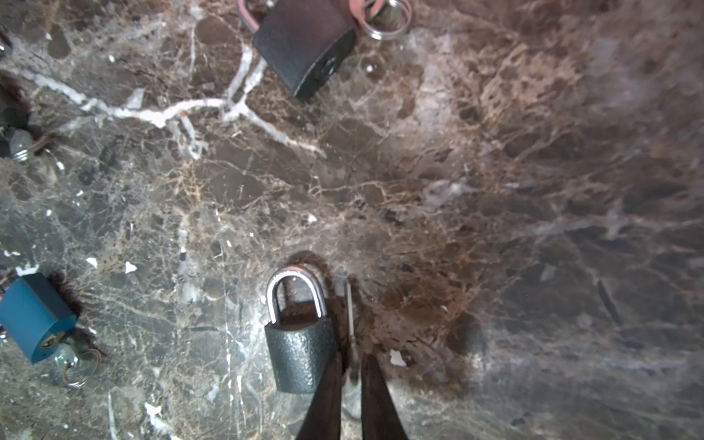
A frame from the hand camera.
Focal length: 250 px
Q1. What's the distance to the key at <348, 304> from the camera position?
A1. Close to 11.0 centimeters.

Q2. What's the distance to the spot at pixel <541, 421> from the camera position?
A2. Close to 9.6 centimeters.

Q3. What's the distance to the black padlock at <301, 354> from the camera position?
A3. Close to 10.2 centimeters.

